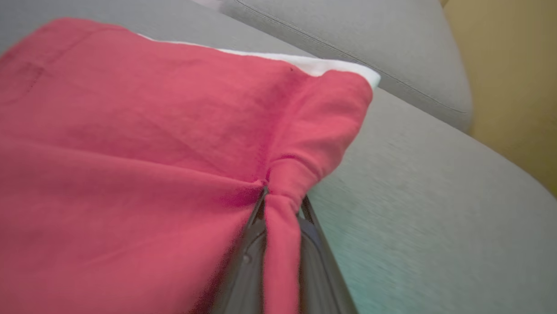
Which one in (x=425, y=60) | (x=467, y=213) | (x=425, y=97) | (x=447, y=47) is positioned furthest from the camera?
(x=447, y=47)

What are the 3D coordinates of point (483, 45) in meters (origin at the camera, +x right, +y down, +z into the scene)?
(0.530, -0.290, 0.571)

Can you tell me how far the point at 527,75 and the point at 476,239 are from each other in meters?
0.424

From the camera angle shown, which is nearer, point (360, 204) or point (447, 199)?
point (360, 204)

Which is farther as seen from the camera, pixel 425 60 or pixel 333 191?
pixel 425 60

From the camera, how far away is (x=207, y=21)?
0.270 meters

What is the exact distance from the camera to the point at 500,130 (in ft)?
1.281

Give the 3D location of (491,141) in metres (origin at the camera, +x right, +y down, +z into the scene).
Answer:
(0.394, -0.030, 0.400)

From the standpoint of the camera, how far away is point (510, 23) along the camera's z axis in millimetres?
506

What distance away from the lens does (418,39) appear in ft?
1.678

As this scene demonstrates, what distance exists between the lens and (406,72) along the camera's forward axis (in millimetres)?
408

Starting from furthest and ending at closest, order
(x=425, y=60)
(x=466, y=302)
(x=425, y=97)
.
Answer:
(x=425, y=60) → (x=425, y=97) → (x=466, y=302)

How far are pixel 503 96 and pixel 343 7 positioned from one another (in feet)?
1.176

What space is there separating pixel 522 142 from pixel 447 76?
184 millimetres

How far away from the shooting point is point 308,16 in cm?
43.3

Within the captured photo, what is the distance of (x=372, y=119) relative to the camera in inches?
8.97

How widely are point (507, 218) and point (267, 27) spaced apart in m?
0.431

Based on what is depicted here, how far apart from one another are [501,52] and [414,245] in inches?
23.82

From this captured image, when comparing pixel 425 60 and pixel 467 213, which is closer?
pixel 467 213

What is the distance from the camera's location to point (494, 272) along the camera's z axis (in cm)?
14.8

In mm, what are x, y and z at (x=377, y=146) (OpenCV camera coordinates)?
(88, -9, 199)

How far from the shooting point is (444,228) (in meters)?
0.160

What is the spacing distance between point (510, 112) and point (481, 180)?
0.914 ft
